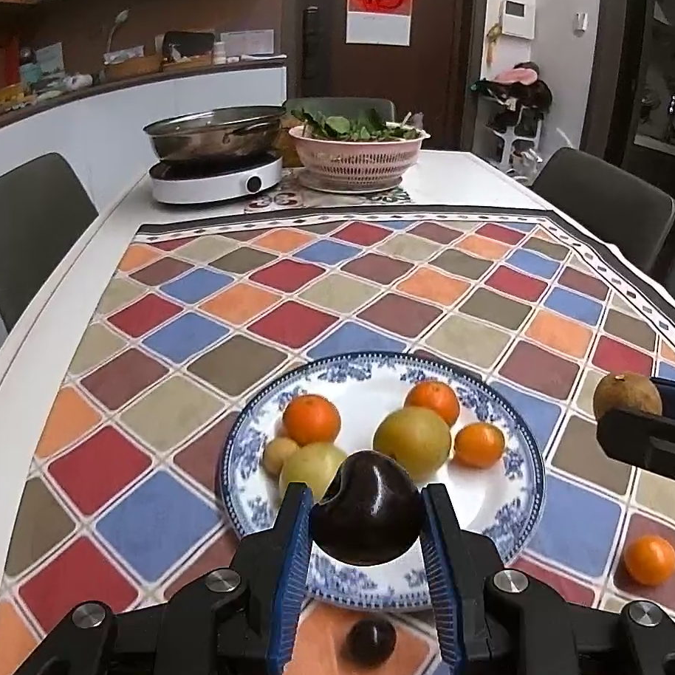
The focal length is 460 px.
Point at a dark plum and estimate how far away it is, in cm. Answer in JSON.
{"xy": [367, 514], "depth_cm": 10.3}
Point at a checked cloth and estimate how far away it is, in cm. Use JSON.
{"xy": [371, 292], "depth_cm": 48.8}
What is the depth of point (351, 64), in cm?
189.1
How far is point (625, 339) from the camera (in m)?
0.448
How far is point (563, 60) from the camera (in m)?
1.565
